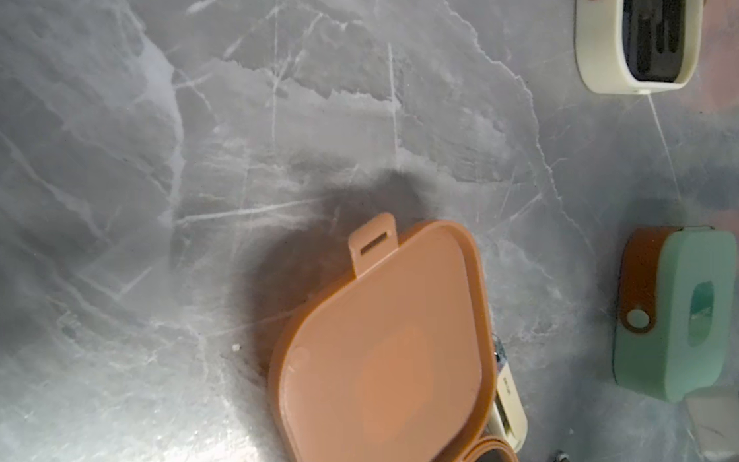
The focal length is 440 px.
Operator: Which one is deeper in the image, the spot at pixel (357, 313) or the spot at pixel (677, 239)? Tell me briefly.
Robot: The spot at pixel (677, 239) lies farther out.
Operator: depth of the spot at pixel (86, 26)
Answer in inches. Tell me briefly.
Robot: It's about 4.4 in away.
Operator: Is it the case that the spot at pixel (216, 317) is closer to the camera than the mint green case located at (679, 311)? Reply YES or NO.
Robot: YES
